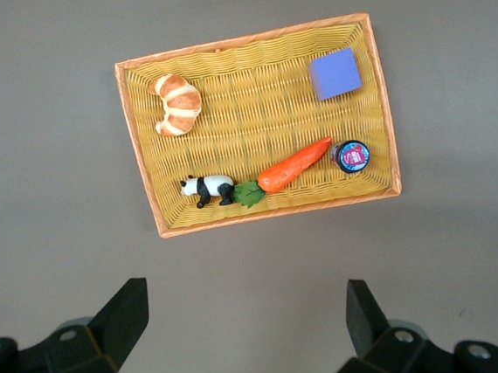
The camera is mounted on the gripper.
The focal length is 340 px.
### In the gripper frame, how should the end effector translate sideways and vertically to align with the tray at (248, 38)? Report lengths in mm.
left: 20 mm / up: 231 mm

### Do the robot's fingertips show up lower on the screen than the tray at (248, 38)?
yes

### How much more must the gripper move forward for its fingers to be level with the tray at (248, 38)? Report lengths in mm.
368 mm

